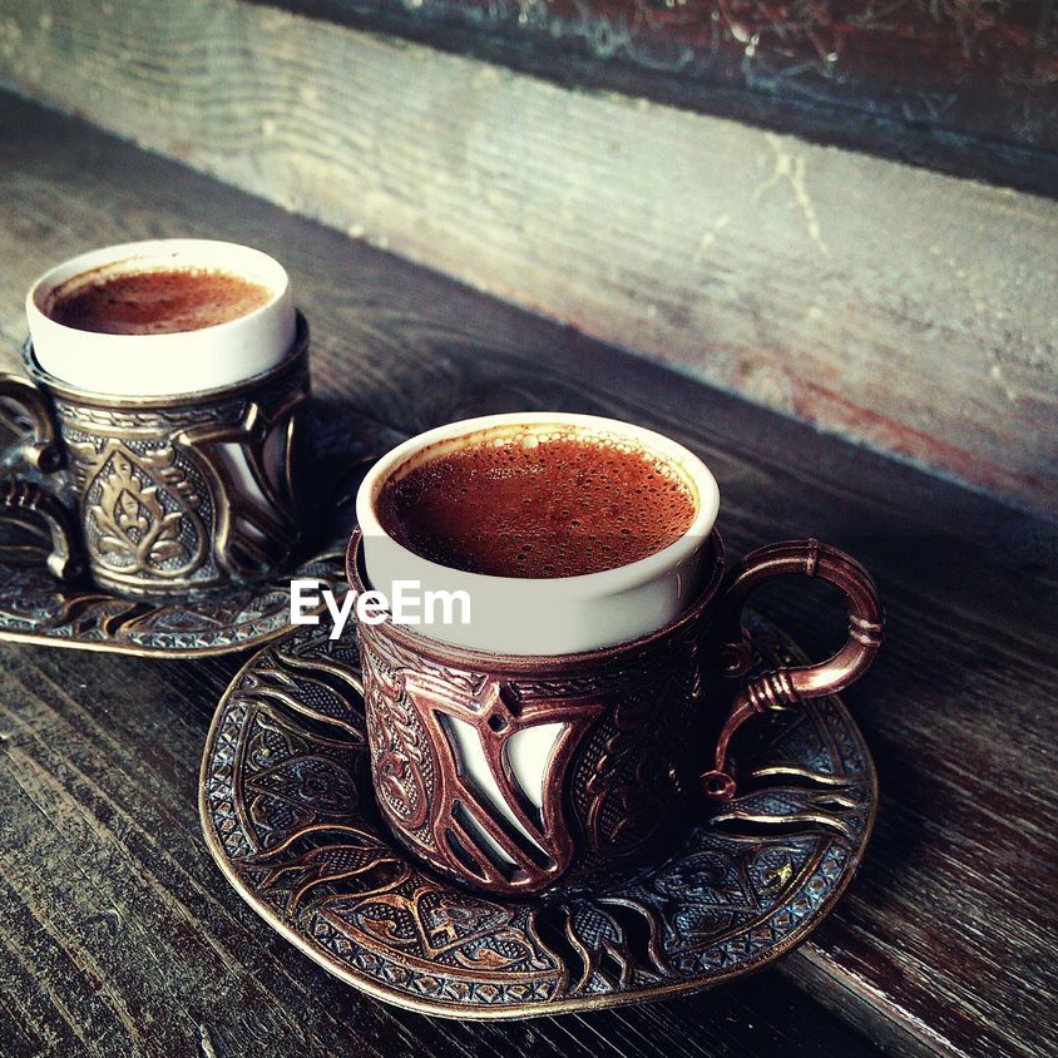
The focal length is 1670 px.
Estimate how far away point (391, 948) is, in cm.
27.2
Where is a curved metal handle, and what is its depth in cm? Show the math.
Position in the image: (790, 677)
Edge pixels: (706, 792), (841, 552)
Size in pixels = sqrt((841 - 706)^2 + (792 - 552)^2) = 275 px
Actual size ≈ 4.7 cm
Distance from the camera = focal length * actual size / size in pixels = 1670 * 4.7 / 275 = 28.5 cm
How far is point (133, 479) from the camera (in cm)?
35.0
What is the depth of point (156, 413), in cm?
34.2
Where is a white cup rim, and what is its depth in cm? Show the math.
Position in the image: (554, 584)
Edge pixels: (357, 494), (715, 517)
Size in pixels = sqrt((715 - 357)^2 + (517 - 494)^2) = 359 px
Actual size ≈ 6.0 cm
Distance from the camera = focal length * actual size / size in pixels = 1670 * 6.0 / 359 = 27.9 cm
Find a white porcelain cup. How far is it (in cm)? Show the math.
Position in the image: (540, 599)
Edge pixels: (365, 544), (705, 560)
Size in pixels = sqrt((705 - 365)^2 + (560 - 544)^2) = 340 px
Actual size ≈ 5.4 cm
Distance from the camera = focal length * actual size / size in pixels = 1670 * 5.4 / 340 = 26.5 cm
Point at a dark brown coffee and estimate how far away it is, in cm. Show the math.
Position in the image: (539, 504)
Edge pixels: (376, 508), (693, 502)
Size in pixels = sqrt((693 - 376)^2 + (508 - 502)^2) = 317 px
Actual size ≈ 5.7 cm
Distance from the camera = focal length * actual size / size in pixels = 1670 * 5.7 / 317 = 30.0 cm
